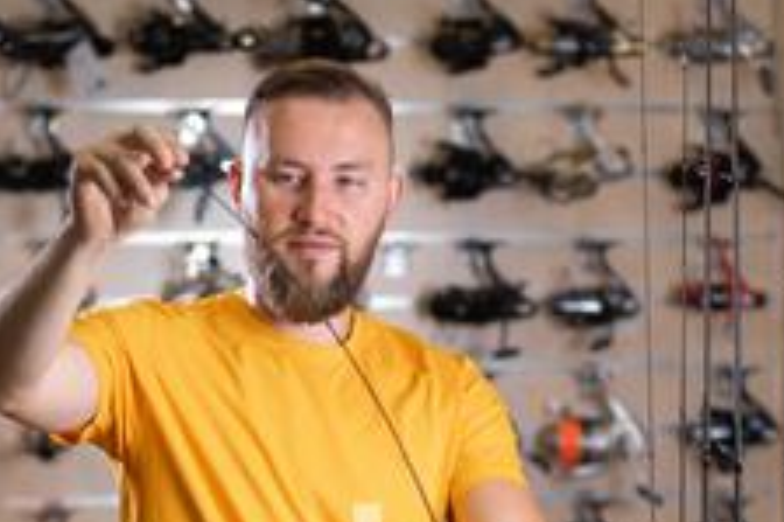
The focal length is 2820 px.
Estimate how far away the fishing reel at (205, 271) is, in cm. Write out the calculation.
Edge pixels: (161, 289), (240, 280)
Real size ≈ 15.4 cm
Size in the image = sqrt((240 - 161)^2 + (289 - 280)^2) = 80 px
Distance from the camera = focal length * real size / size in the image = 2820 * 15.4 / 80 = 542.9 cm
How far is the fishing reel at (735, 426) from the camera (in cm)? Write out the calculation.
Edge pixels: (687, 445), (758, 397)
Real size ≈ 17.3 cm
Size in the image = sqrt((758 - 687)^2 + (445 - 397)^2) = 86 px
Distance from the camera = focal length * real size / size in the image = 2820 * 17.3 / 86 = 567.3 cm
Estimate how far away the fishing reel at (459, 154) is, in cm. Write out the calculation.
Edge pixels: (412, 174), (519, 174)
Real size ≈ 21.1 cm
Size in the image = 519 - 412 = 107 px
Distance from the camera = focal length * real size / size in the image = 2820 * 21.1 / 107 = 556.1 cm
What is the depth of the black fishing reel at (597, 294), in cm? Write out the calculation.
Edge pixels: (612, 243), (556, 325)
Real size ≈ 19.8 cm
Size in the image = sqrt((612 - 556)^2 + (325 - 243)^2) = 99 px
Distance from the camera = focal length * real size / size in the image = 2820 * 19.8 / 99 = 564.0 cm
